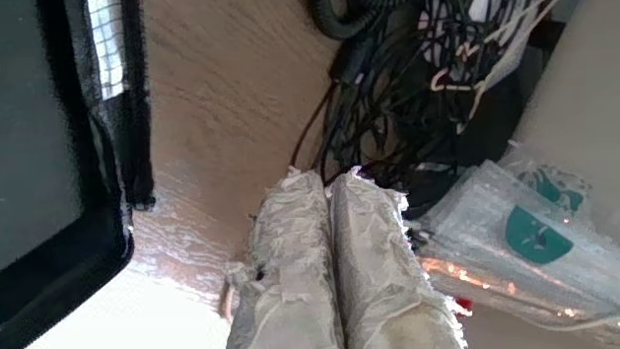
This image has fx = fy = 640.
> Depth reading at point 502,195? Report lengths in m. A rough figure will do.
The depth is 0.78m.
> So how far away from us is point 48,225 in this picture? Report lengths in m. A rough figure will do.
Around 0.28m.
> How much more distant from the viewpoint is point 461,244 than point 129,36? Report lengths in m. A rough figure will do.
I'd say 0.49m.
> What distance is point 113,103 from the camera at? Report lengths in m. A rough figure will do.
It's 0.28m away.
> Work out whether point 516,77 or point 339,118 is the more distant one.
It's point 516,77.
